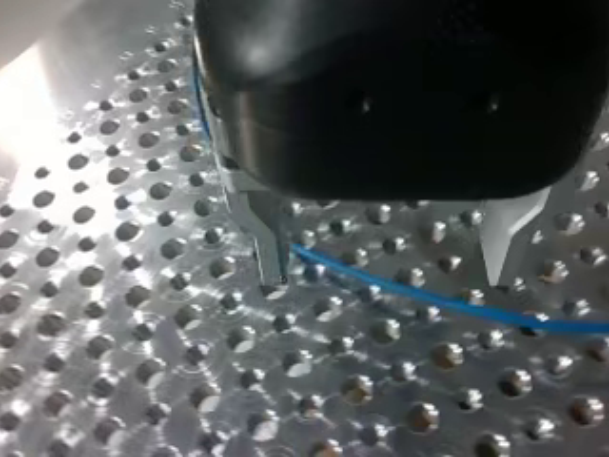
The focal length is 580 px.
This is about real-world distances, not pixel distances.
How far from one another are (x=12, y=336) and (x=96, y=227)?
46mm

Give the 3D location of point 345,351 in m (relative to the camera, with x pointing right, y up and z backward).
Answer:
(0.013, -0.038, -0.175)

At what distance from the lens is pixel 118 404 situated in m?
0.177

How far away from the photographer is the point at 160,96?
10.02 inches

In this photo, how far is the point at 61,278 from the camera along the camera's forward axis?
0.206 meters

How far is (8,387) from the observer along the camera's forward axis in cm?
18.5

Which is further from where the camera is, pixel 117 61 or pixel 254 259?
pixel 117 61

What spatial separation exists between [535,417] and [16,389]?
0.156 metres

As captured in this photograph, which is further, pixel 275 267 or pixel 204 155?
pixel 204 155

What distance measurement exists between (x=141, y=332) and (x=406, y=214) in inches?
3.80

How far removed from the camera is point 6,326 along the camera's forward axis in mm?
198

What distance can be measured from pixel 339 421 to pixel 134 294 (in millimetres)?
83

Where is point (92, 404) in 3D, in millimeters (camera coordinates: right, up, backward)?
(-64, -53, -178)

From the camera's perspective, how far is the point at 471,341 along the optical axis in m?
0.171

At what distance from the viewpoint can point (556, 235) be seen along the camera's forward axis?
187mm

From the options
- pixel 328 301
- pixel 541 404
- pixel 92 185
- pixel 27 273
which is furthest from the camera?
pixel 92 185

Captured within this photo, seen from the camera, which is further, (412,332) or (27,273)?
(27,273)

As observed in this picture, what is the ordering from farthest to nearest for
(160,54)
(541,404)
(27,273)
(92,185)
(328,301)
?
(160,54)
(92,185)
(27,273)
(328,301)
(541,404)

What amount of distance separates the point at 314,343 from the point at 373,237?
0.142 ft

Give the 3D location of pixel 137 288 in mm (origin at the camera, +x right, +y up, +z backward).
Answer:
(-56, -20, -200)

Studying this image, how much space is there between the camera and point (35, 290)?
20.5 centimetres

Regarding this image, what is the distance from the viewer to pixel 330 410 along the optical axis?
0.166 metres

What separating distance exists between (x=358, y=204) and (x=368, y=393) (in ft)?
0.226
